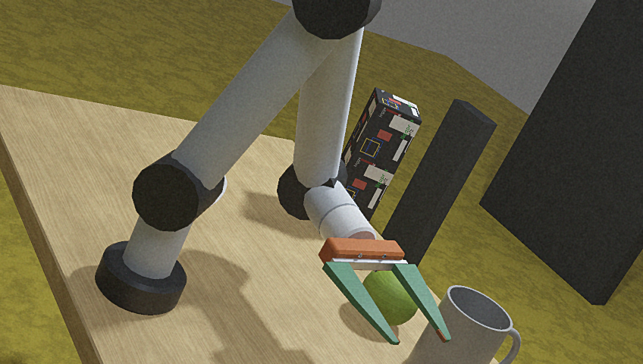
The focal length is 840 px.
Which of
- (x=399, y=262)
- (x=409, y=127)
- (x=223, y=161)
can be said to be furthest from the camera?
(x=409, y=127)

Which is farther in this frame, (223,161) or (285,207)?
(285,207)

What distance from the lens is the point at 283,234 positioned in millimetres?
1165

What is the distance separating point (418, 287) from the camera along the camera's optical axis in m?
0.91

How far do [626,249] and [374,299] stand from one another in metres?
2.57

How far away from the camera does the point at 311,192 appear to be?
3.165 feet

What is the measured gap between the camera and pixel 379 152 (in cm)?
119.6

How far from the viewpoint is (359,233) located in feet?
3.01

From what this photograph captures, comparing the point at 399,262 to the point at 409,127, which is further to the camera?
the point at 409,127

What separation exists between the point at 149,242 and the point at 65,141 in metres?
0.35

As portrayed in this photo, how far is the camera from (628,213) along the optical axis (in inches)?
131.34

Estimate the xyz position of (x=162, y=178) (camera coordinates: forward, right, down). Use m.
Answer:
(0.806, -0.152, -0.003)

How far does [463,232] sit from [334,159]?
2.66m

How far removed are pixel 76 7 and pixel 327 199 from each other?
329.4 cm

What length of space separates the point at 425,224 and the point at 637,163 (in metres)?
1.34

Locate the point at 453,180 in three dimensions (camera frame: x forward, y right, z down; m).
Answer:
(2.356, 0.369, -0.005)

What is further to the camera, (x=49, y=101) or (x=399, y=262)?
(x=49, y=101)

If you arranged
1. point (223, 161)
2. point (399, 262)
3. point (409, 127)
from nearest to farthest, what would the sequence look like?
point (223, 161)
point (399, 262)
point (409, 127)

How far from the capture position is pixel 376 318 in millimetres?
830

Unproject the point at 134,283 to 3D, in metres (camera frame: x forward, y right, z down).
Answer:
(0.840, -0.186, 0.101)

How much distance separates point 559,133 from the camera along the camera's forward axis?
363.4cm

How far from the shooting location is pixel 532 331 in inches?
115.52

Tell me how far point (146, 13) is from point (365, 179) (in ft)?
11.10
